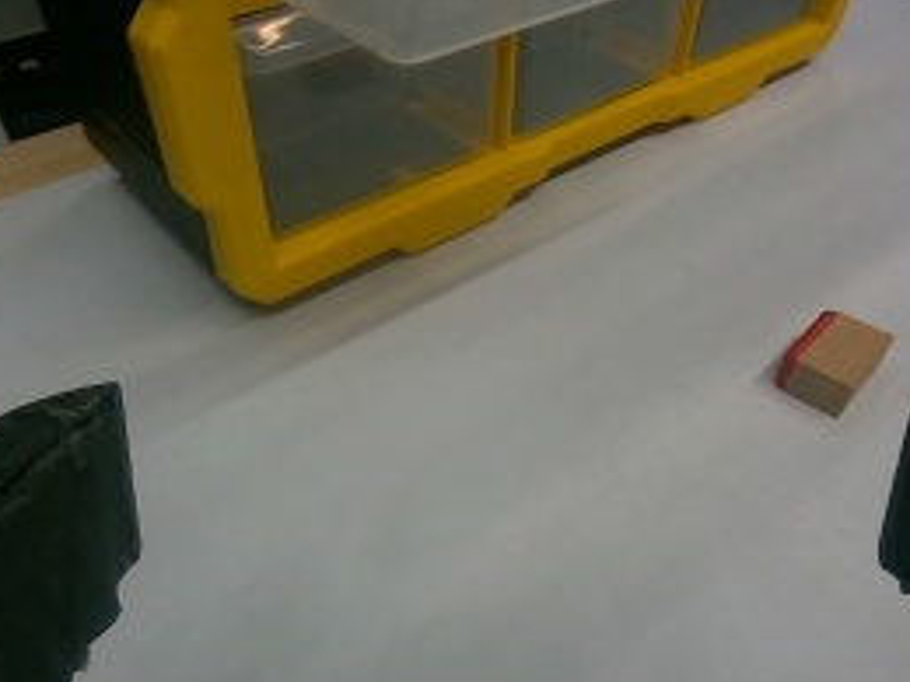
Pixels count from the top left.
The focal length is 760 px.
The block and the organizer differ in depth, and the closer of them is the block.
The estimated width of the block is 1.0in.
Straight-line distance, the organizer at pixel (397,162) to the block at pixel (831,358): 6.8in.
